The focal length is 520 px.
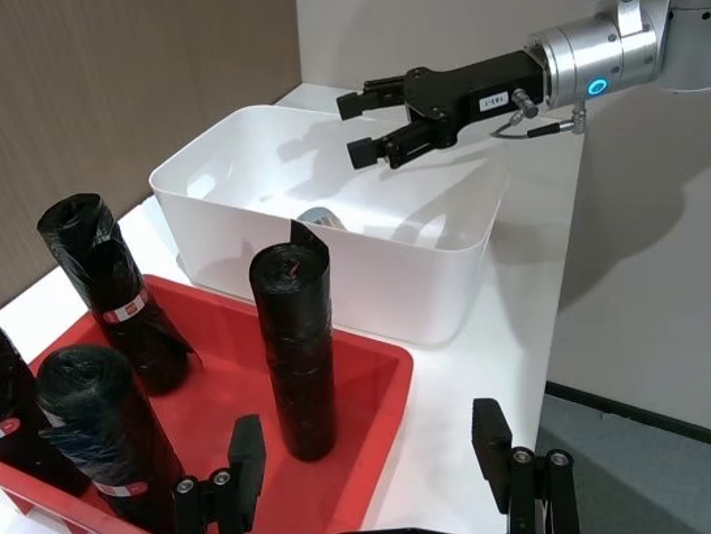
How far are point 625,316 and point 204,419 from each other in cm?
85.5

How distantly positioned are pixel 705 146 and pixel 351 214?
0.548 metres

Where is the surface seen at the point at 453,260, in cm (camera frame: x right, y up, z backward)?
(7.2, 0.5, -38.1)

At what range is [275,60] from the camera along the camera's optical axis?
32.42 inches

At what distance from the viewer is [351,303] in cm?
44.4

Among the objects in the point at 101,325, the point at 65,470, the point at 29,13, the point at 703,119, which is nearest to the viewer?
the point at 65,470

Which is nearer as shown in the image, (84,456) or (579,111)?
(84,456)

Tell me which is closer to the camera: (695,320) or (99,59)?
(99,59)

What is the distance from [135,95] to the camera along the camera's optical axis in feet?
1.902

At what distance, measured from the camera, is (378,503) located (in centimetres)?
34.9

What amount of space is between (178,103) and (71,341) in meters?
0.389

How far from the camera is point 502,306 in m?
0.489

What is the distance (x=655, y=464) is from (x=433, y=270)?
3.217 ft

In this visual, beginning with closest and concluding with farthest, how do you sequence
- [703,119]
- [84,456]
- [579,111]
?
[84,456]
[579,111]
[703,119]

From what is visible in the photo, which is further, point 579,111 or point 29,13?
point 29,13

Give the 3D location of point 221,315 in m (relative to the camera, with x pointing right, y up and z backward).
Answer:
(-0.104, -0.037, -0.398)

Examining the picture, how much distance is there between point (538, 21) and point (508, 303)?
45.6 cm

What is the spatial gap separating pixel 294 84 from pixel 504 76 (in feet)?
1.971

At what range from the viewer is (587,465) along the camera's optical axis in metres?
1.076

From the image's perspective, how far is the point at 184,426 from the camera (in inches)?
15.22

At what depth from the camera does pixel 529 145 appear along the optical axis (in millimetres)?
732

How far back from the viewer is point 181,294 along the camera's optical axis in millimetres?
402

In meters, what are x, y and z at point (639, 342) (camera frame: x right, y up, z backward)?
(0.547, -0.145, -0.996)
